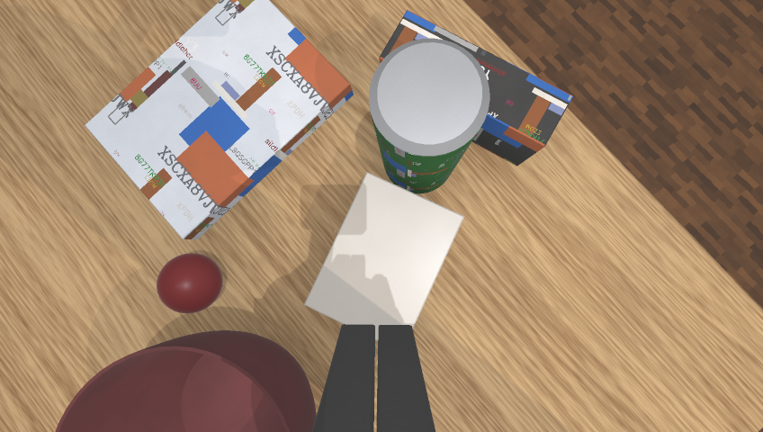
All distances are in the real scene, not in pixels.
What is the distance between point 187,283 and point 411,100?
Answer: 196 mm.
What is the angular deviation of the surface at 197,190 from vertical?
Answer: 90°.
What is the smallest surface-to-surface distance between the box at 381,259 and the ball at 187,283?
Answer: 72 mm.
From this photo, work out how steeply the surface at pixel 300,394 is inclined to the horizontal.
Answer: 85°.
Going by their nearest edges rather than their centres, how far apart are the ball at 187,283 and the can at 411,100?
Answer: 141 mm.
